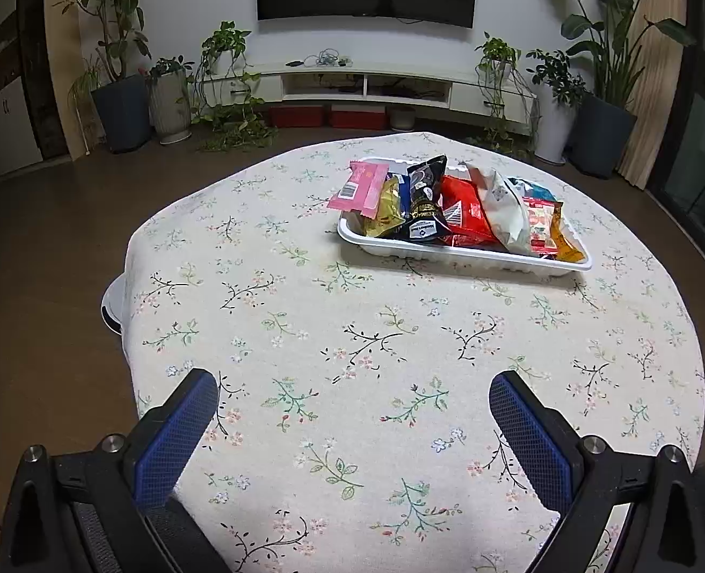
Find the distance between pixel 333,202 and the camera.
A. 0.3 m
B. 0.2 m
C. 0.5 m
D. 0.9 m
A.

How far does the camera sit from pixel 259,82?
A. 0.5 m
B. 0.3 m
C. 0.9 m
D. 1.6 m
D.

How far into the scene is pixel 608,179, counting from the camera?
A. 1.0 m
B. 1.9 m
B.

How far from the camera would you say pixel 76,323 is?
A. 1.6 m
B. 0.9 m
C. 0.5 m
B.

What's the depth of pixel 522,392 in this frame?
0.1 m

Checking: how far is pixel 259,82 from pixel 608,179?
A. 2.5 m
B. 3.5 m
A.

